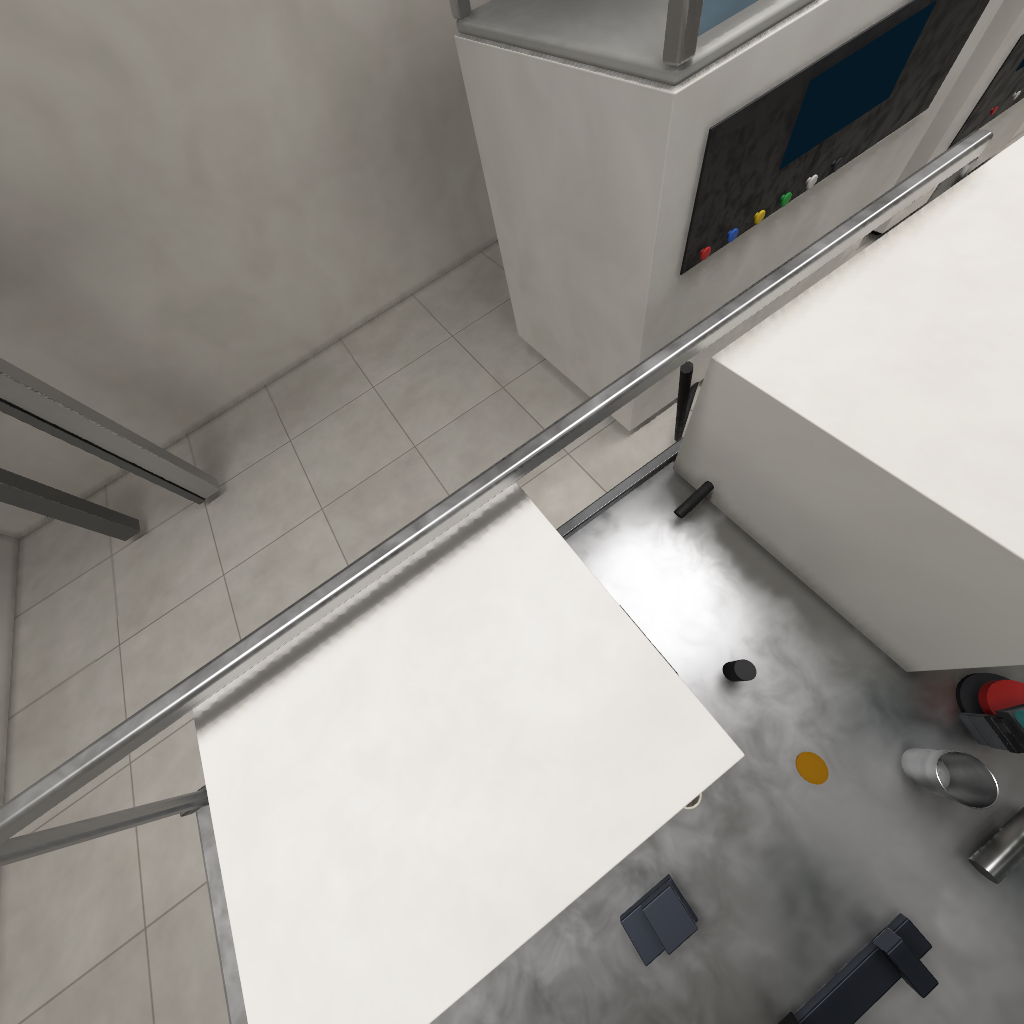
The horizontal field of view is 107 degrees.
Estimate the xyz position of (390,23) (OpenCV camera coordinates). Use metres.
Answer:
(-0.570, -2.290, 1.764)

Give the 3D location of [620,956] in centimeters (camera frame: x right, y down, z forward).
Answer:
(14.6, 59.9, 50.7)

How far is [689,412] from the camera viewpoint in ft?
6.012

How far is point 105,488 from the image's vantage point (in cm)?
245.1

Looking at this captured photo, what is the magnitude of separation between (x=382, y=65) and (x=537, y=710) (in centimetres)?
287.6

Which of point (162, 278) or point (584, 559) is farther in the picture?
point (162, 278)

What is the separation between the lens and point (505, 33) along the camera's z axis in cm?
105.0

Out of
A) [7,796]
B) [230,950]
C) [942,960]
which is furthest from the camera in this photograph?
[7,796]

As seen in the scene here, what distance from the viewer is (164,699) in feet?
1.359

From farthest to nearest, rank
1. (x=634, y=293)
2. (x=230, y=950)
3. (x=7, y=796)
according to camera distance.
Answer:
(x=7, y=796) → (x=634, y=293) → (x=230, y=950)

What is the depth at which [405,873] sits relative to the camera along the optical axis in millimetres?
372

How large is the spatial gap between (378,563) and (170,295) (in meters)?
2.585

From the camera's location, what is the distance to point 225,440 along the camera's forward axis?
95.20 inches

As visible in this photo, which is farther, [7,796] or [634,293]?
[7,796]

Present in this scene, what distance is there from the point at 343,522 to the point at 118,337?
1567 millimetres

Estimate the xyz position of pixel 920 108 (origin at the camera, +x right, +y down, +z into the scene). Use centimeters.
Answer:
(136.8, -135.1, 125.9)

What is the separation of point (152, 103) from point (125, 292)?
0.820 meters

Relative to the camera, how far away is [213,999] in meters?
1.246

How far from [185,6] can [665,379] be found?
2.371 m

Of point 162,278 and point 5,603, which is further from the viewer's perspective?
point 5,603

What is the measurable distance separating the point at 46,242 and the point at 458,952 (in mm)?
2876

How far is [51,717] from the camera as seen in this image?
1814 mm

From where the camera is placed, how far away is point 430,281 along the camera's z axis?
8.896 ft
